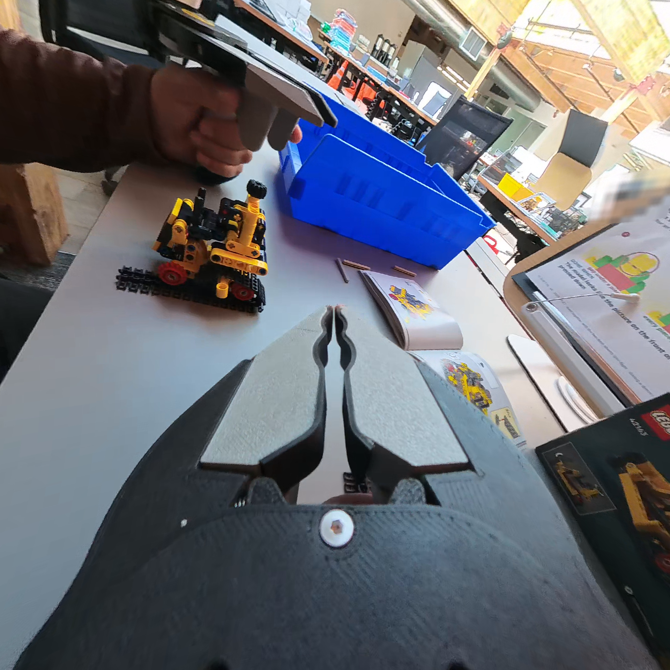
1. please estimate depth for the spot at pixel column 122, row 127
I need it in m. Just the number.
0.256
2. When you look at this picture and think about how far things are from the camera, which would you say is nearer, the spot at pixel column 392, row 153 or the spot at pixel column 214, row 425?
spot at pixel column 214, row 425
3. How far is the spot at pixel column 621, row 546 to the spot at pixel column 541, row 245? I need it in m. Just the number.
2.091
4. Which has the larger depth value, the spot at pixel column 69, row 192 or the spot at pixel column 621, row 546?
spot at pixel column 69, row 192
